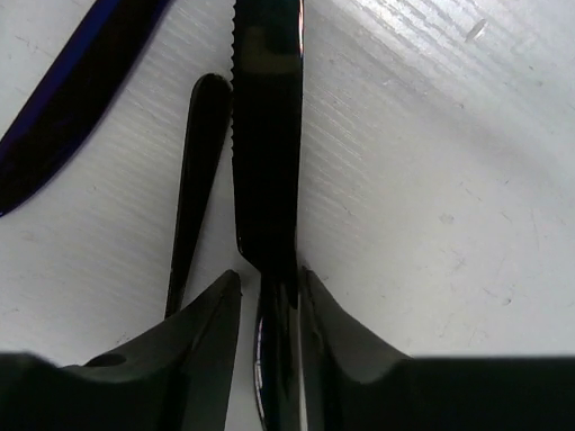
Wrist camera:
The distance separating the black spoon at [197, 178] and the dark-blue knife at [86, 90] is roughly 38 mm.
The Euclidean distance from the spot at pixel [303, 136] to the black knife at [264, 123] measures 13 mm.
Of the dark-blue knife at [86, 90] and the spot at pixel [350, 238], the one sitting further away is the spot at pixel [350, 238].
Of the black spoon at [197, 178] and the spot at pixel [402, 342], the one with the larger depth is the spot at pixel [402, 342].
From the spot at pixel [350, 238] to the spot at pixel [26, 333] it is 122 mm.
The z-distance from the camera to the spot at pixel [141, 69] is 120 mm.
